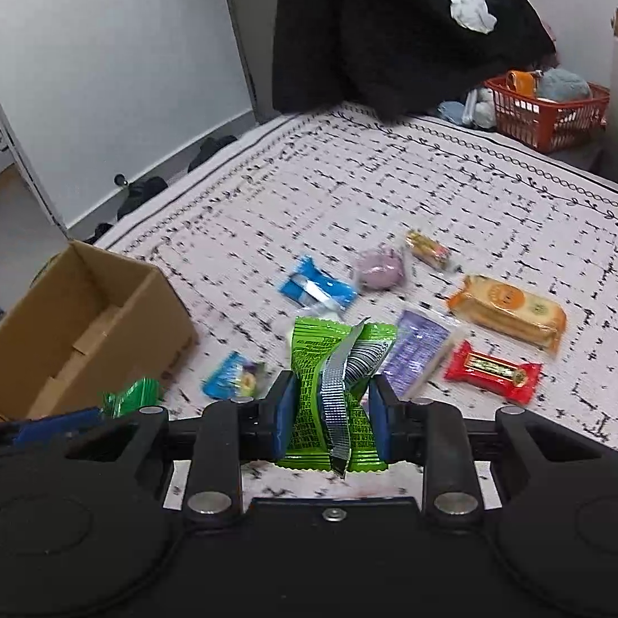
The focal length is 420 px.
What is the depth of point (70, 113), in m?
1.14
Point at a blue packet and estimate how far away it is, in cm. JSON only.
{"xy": [310, 287], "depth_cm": 39.8}
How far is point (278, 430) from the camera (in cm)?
9.7
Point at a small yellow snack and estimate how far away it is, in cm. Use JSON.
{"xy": [495, 304], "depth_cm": 33.3}
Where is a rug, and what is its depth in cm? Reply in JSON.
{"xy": [329, 185], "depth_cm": 52.7}
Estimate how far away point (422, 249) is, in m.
0.41
